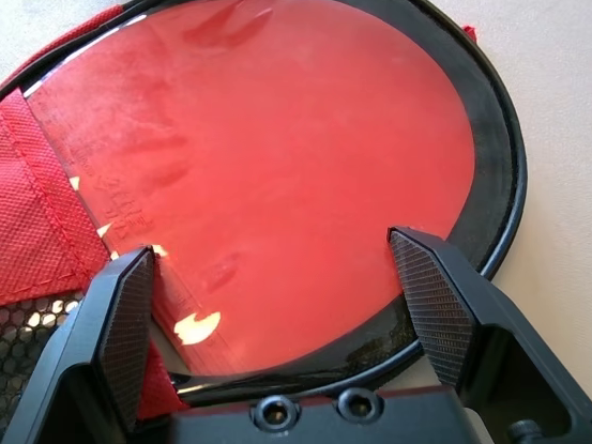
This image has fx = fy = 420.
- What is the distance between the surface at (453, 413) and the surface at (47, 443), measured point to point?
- About 61 mm.
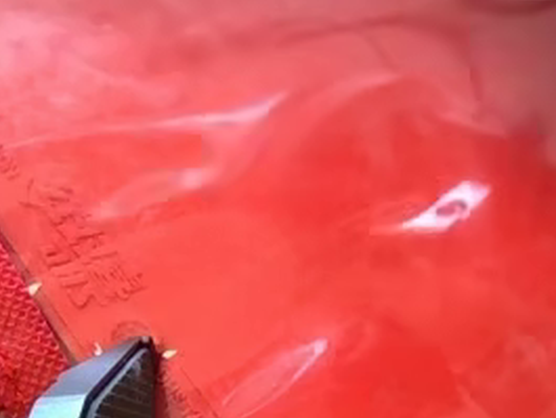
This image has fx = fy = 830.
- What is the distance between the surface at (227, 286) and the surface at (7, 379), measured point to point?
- About 37 mm.
